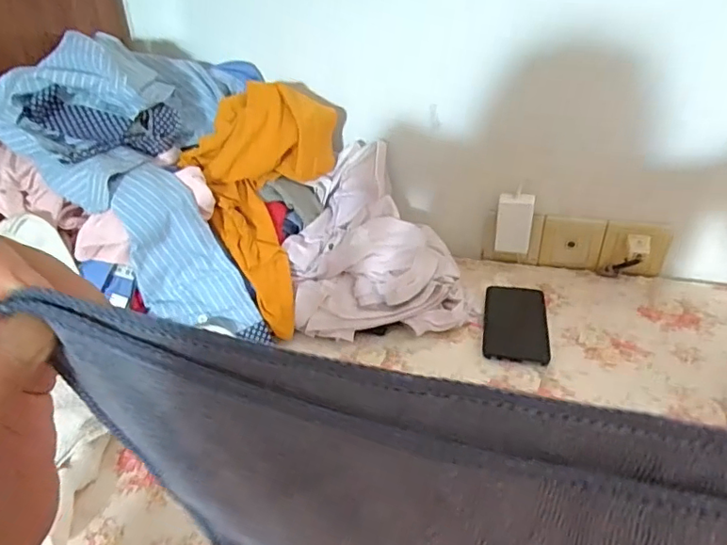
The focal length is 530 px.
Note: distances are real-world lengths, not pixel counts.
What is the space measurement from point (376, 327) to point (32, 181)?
0.48 m

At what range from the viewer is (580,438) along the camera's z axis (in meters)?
0.13

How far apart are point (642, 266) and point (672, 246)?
48 millimetres

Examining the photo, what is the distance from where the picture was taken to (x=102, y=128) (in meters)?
0.64

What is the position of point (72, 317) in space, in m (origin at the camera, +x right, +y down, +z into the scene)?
(-0.078, 0.012, 0.134)

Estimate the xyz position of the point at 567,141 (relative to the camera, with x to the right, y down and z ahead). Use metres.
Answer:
(0.294, -0.189, 0.797)

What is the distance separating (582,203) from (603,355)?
0.26 meters

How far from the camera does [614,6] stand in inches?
27.64

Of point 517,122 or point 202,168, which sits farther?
point 517,122

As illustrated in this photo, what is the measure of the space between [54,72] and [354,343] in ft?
1.60

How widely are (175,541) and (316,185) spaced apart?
0.53m

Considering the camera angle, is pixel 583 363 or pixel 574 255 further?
pixel 574 255

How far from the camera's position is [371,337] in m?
0.70

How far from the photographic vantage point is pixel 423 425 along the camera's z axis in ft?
0.43

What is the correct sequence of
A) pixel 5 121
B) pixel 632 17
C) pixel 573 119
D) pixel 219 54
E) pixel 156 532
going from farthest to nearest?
pixel 219 54, pixel 573 119, pixel 632 17, pixel 5 121, pixel 156 532

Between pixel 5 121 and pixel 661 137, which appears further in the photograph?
pixel 661 137

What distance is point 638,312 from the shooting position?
0.74 m

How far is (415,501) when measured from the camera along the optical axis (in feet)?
0.45

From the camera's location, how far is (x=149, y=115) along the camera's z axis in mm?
672

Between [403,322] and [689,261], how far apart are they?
1.434 ft

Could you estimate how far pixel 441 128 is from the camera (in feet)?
2.67

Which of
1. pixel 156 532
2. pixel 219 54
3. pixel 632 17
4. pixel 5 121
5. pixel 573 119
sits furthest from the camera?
pixel 219 54

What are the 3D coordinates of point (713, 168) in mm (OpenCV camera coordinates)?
(466, -138, 749)
